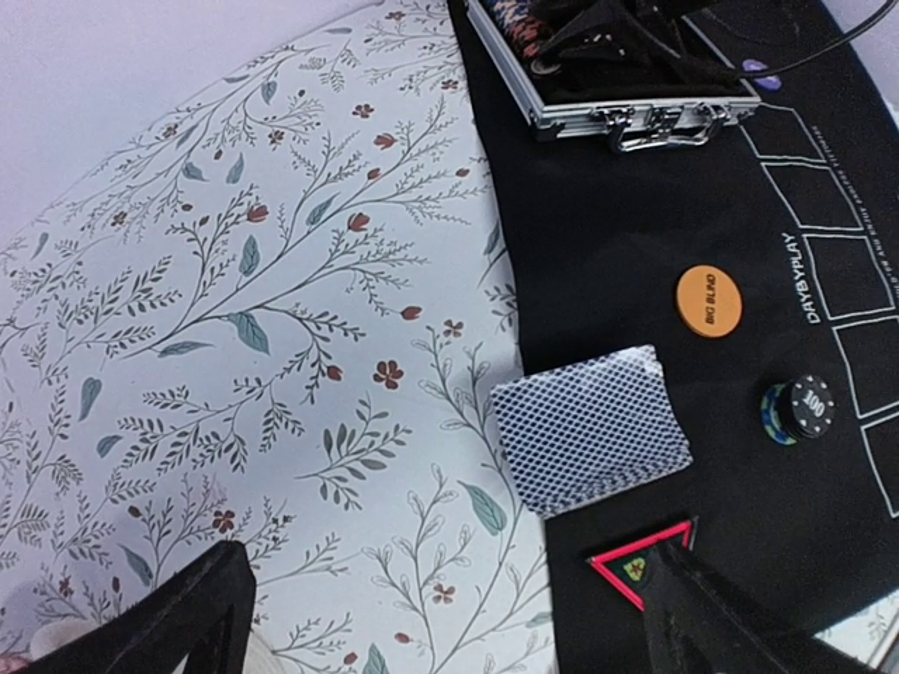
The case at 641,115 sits 12.0 inches from the camera.
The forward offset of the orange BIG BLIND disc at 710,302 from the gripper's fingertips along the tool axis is 7.7 inches.
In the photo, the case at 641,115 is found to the right of the gripper.
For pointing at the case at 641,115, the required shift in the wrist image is up.
